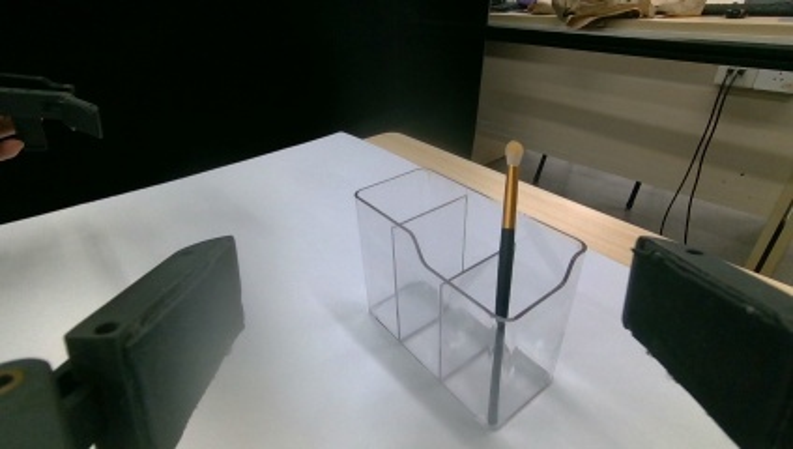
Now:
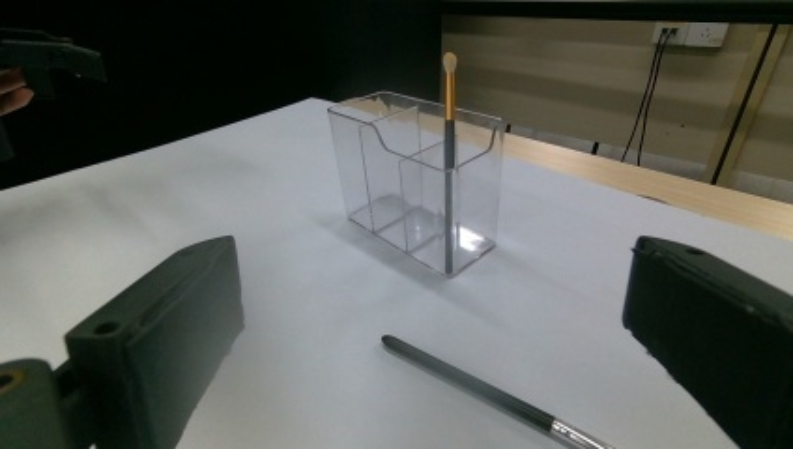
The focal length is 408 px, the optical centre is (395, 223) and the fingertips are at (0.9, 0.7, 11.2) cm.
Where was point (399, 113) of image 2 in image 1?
[442, 207]
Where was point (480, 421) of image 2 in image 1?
out of view
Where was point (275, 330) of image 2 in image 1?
out of view
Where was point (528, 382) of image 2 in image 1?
out of view
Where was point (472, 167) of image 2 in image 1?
[537, 309]
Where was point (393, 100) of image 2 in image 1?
[434, 182]
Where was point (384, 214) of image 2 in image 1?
[413, 311]
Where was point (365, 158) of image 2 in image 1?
[396, 256]
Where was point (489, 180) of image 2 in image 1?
[555, 318]
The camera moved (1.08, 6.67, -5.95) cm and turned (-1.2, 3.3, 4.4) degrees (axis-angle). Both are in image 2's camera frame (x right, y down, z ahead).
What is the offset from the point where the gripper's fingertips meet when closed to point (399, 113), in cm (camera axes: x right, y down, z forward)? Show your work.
In image 1: (442, 207)
Lens distortion: small
With the camera's turn undone = (442, 207) rotated by (1.2, -3.3, -4.4) degrees = (417, 196)
Shift in y = 196 - 113 = 83 px
Pixels from centre = 196 - 223 = -27 px
Depth = (focal length * move down - pixels from centre * move ahead) / shift = (408 * 6.67 - (-27) * (-5.95)) / 83 = (2721.36 - 160.65) / 83 = 2560.71 / 83 = 30.9 cm
Right of the camera = (x - centre x) * depth / focal length = (399 - 395) * 30.9 / 408 = 0.3 cm
Down from the camera = (y - centre y) * depth / focal length = (113 - 223) * 30.9 / 408 = -8.3 cm
Offset = (right, down, depth) - fingertips = (0.3, -8.3, 30.9) - (0.9, 0.7, 11.2) = (-0.6, -9.0, 19.7) cm
If I closed now, would that point be between the fingertips? no
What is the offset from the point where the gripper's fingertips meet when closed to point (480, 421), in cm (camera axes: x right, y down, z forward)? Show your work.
In image 1: out of view, so can't triangulate
Depth by eye ~ 19.8 cm
Right of the camera = (x - centre x) * depth / focal length = (480 - 395) * 19.8 / 408 = 4.1 cm
Down from the camera = (y - centre y) * depth / focal length = (421 - 223) * 19.8 / 408 = 9.6 cm
Offset = (right, down, depth) - fingertips = (4.1, 9.6, 19.8) - (0.9, 0.7, 11.2) = (3.2, 8.9, 8.6) cm
If I closed now, would that point be between the fingertips? no
